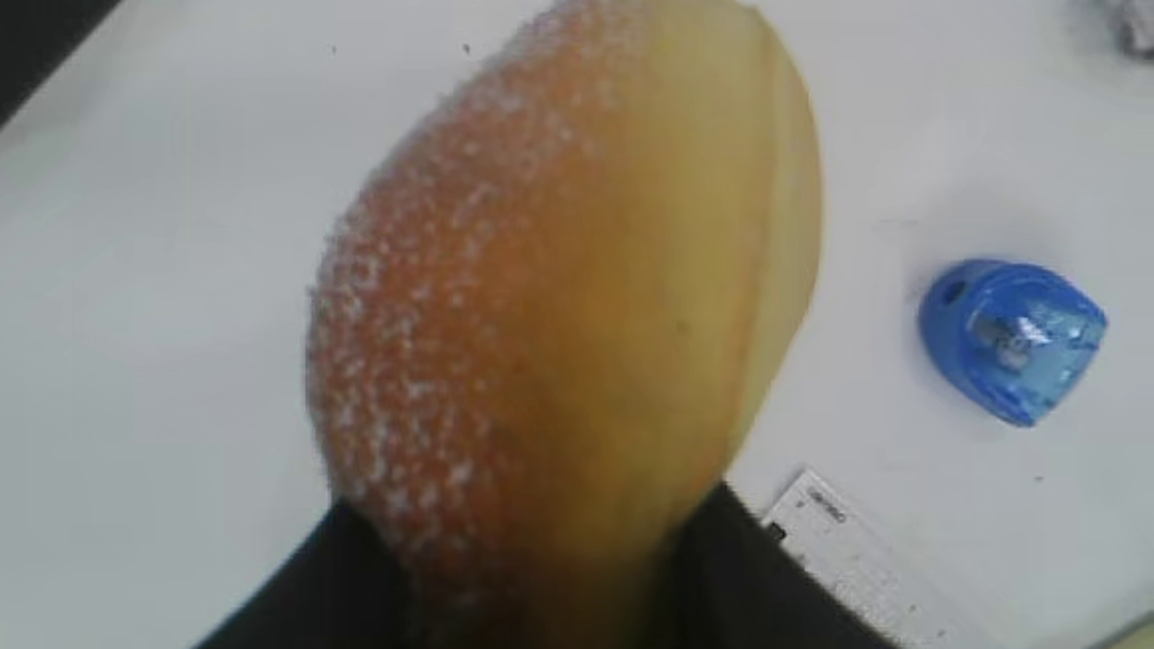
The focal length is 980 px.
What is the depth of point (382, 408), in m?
0.088
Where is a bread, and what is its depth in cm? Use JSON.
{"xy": [568, 346], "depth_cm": 8.7}
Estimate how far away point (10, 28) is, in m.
0.207
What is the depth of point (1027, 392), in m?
0.243
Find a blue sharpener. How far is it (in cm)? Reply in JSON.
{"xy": [1011, 336], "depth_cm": 24.1}
